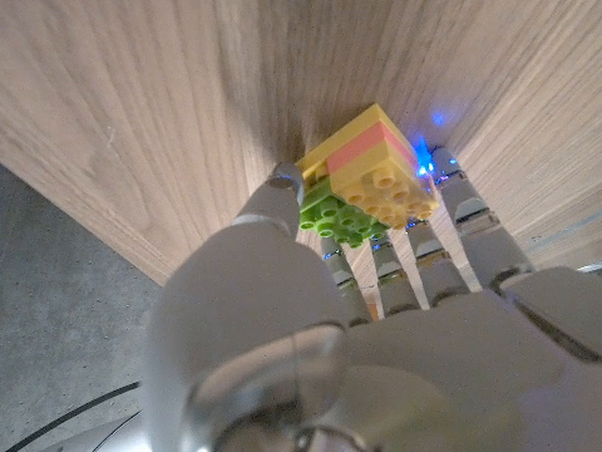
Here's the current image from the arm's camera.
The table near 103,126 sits 12.9 cm from the camera.
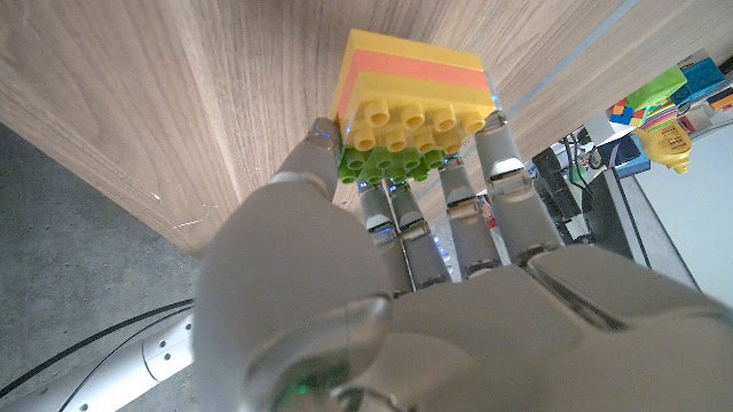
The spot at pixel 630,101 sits 51.7 cm from the camera.
